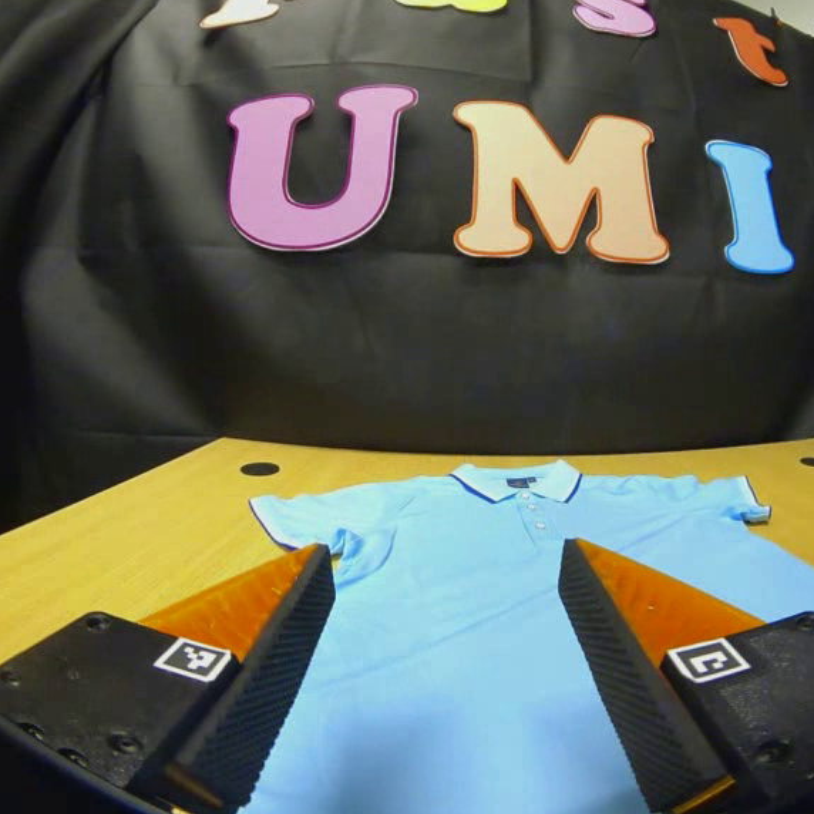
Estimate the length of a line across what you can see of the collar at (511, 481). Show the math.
Real size ≈ 14.9 cm
Edge pixels: (461, 483), (580, 480)
Size in pixels = √((580 - 461)² + (483 - 480)²) = 119 px
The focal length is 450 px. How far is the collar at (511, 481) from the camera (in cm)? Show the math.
Distance = focal length · real size / size in pixels = 450 · 14.9 / 119 = 56.3 cm
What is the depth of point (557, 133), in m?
0.646
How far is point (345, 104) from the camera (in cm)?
63.1
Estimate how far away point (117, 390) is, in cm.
62.4
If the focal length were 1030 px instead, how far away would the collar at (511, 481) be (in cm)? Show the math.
Distance = focal length · real size / size in pixels = 1030 · 14.9 / 119 = 129.0 cm
